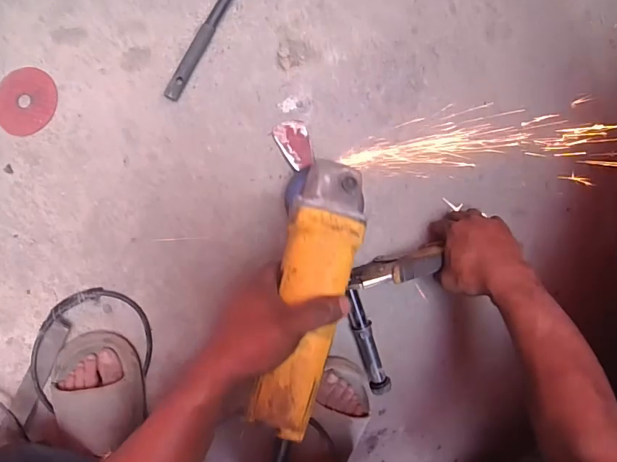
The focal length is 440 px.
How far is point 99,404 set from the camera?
17.21 inches

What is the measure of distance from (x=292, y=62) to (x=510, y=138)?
12.79 inches

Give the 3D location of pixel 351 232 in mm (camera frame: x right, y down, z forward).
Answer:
(39, 2, 398)

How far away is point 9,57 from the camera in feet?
1.30

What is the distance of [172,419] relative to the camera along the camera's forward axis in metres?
0.30

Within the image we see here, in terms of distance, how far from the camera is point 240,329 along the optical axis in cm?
34.2

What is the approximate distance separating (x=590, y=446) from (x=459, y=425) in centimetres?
41.6

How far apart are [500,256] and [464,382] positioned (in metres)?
0.30

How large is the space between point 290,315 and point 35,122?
0.35m

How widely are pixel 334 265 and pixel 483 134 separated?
0.34 meters

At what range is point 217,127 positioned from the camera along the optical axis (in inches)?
19.14

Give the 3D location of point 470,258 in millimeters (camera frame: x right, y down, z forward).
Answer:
(182, 29, 474)

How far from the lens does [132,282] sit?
0.48 m

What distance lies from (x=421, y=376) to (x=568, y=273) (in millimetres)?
326

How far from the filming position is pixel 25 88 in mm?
403

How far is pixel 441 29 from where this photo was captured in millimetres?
552

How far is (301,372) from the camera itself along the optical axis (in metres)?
0.37

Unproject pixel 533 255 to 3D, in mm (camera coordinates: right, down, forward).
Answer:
(380, 36, 673)
